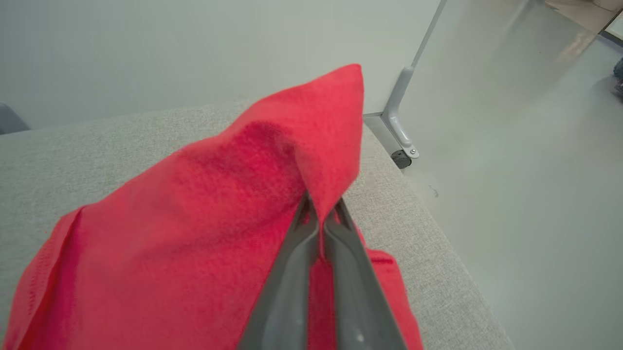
1. How far does the point at (45, 204) lie from the point of view of this shot? Give it in cm. Number only.
17.3
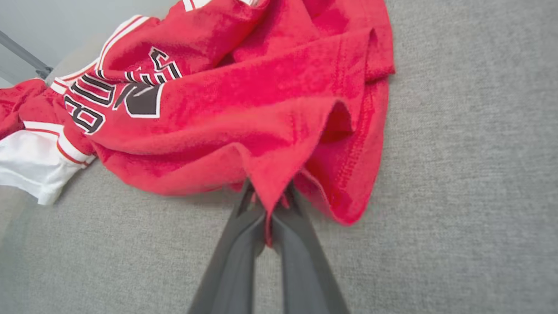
2. How far does the point at (245, 38) lie from the point of view of this shot? Give it in cm. Number only.
21.1
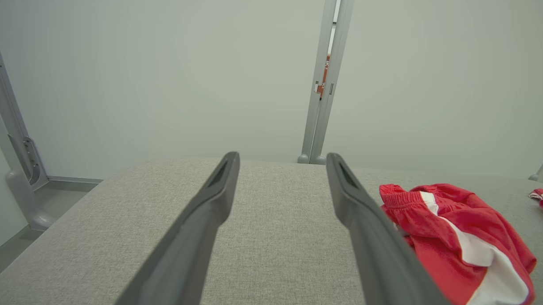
3. How far does the point at (252, 120) lie from the point of view of this shot? Give it in cm. Number only.
73.7
